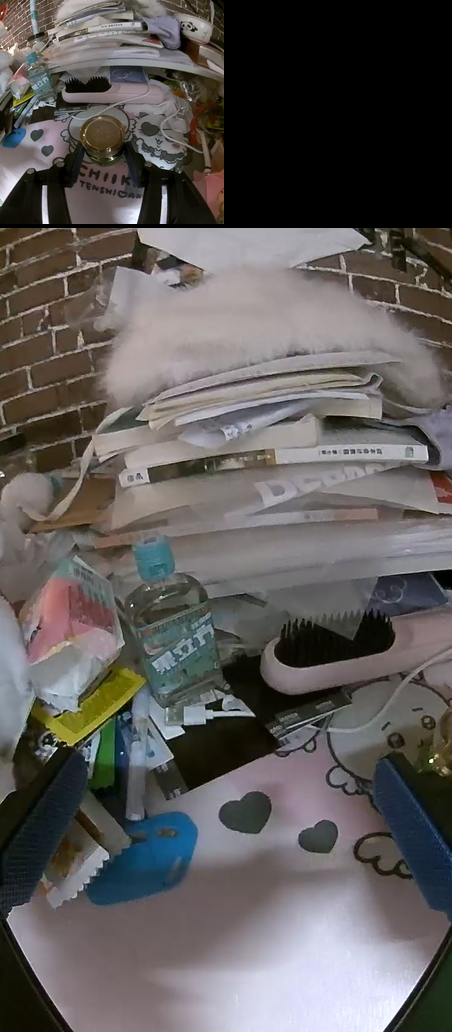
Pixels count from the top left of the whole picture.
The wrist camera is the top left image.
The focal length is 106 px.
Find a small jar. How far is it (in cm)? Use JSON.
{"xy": [102, 137], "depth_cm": 9.4}
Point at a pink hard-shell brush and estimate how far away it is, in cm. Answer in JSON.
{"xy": [113, 93], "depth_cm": 17.1}
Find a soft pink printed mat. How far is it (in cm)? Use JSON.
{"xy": [104, 203], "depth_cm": 9.0}
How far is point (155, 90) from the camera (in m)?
0.170
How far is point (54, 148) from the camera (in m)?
0.138
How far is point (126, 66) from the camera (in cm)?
21.7
